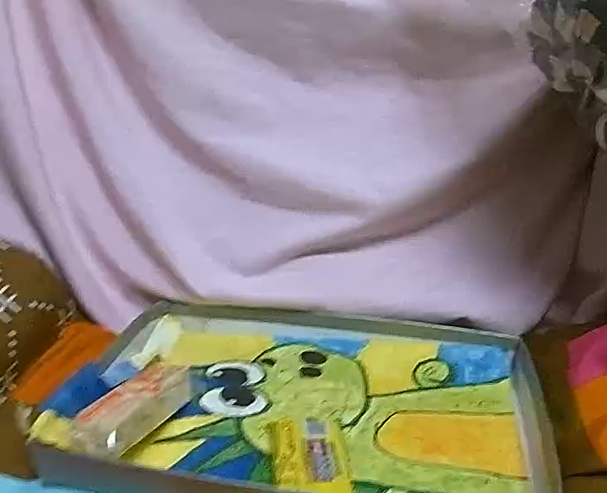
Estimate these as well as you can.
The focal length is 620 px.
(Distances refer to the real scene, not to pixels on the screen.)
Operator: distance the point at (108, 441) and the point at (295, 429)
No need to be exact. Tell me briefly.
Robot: They're about 14cm apart.
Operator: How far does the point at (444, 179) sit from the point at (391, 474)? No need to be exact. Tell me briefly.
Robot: About 30cm apart.
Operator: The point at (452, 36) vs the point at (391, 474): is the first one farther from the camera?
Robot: yes
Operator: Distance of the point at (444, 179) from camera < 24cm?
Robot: no
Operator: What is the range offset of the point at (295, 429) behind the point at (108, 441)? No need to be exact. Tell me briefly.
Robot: 7cm behind.
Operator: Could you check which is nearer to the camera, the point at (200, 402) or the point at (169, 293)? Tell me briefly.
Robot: Going with the point at (200, 402).
